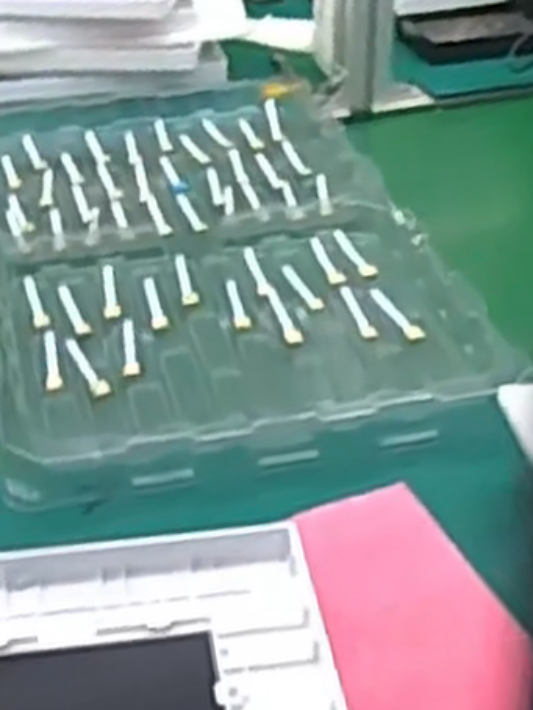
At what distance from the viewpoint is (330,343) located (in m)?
0.78

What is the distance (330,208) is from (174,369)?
0.746ft

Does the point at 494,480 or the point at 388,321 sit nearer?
the point at 494,480

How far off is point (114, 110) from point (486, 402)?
50.0 cm

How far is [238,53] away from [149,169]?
0.875ft

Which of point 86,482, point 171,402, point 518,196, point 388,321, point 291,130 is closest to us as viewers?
point 86,482

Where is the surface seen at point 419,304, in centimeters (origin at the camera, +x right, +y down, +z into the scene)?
(9.9, -3.4, 80.4)

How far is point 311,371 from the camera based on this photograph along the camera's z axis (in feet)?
2.45

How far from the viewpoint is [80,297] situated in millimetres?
816

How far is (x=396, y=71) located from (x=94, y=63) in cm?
28.3

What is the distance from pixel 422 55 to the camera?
1144mm

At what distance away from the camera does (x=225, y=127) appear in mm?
1022

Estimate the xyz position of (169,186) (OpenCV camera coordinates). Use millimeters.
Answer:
(-75, -131, 942)

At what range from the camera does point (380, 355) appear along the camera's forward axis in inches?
30.56

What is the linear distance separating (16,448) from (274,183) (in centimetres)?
36.8

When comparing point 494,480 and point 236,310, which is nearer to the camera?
point 494,480

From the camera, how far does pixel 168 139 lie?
1.01 metres

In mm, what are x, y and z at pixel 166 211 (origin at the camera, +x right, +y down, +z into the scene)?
(-75, -107, 912)

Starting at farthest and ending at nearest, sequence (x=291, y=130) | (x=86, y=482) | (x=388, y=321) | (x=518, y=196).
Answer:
(x=518, y=196), (x=291, y=130), (x=388, y=321), (x=86, y=482)

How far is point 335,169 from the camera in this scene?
0.95 meters

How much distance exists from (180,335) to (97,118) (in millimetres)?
345

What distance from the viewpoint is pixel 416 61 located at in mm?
1140

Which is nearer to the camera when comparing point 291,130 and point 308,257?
point 308,257
